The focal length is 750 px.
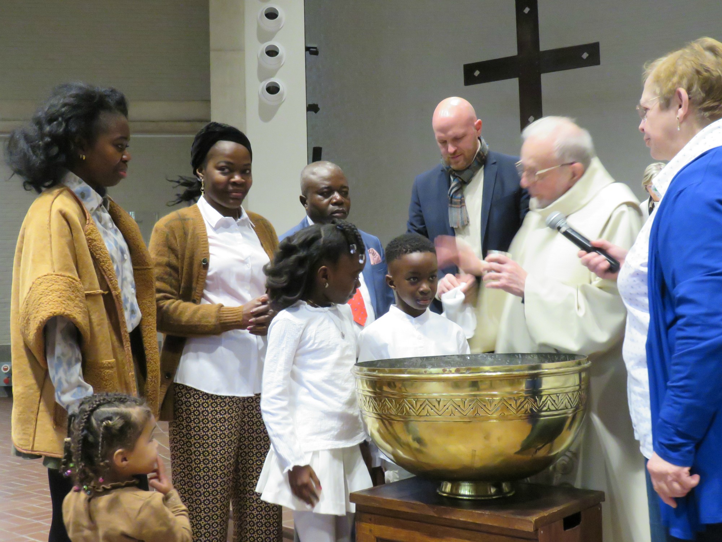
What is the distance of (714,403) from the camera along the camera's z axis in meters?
1.42

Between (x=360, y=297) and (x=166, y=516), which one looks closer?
(x=166, y=516)

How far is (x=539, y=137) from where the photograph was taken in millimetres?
2230

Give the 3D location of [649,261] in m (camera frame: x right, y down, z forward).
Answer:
(0.61, -0.02, 1.59)

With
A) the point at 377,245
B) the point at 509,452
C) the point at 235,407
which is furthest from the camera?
the point at 377,245

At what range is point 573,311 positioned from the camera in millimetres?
2031

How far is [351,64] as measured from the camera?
7672 mm

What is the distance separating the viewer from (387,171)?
305 inches

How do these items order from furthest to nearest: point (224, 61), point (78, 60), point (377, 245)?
point (78, 60), point (224, 61), point (377, 245)

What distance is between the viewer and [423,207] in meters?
3.08

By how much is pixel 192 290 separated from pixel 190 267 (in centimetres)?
8

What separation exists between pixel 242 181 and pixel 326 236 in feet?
1.85

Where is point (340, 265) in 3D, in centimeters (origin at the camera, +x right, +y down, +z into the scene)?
(-6, -2, 233)

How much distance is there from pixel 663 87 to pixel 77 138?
4.95ft

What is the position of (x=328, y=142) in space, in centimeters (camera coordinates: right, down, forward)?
(-32, -126, 737)

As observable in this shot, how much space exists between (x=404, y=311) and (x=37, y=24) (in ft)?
28.9

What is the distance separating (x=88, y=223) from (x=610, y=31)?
6.21 m

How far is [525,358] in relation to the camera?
214 cm

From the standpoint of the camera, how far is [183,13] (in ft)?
31.7

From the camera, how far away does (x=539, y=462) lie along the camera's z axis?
5.85 ft

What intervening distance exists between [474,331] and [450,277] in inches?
8.0

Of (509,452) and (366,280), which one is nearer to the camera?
(509,452)

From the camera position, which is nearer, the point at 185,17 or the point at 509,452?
the point at 509,452
